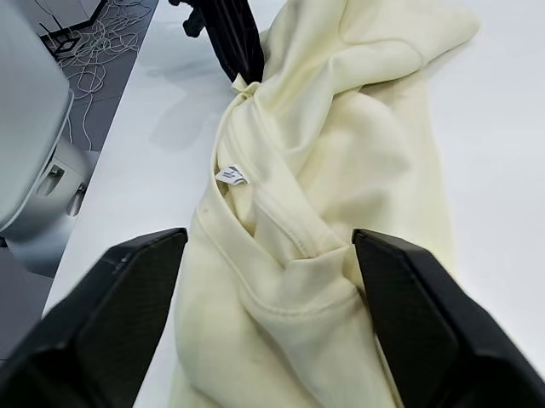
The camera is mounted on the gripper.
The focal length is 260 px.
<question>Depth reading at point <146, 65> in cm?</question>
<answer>It's about 25.5 centimeters away.</answer>
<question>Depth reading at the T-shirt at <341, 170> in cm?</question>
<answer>It's about 13.5 centimeters away.</answer>
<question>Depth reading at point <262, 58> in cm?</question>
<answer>It's about 17.4 centimeters away.</answer>
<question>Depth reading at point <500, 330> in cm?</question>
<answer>It's about 5.2 centimeters away.</answer>
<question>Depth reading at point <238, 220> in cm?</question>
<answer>It's about 11.9 centimeters away.</answer>
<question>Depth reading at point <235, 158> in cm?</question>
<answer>It's about 13.5 centimeters away.</answer>
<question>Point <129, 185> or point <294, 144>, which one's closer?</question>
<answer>Closer: point <294, 144></answer>
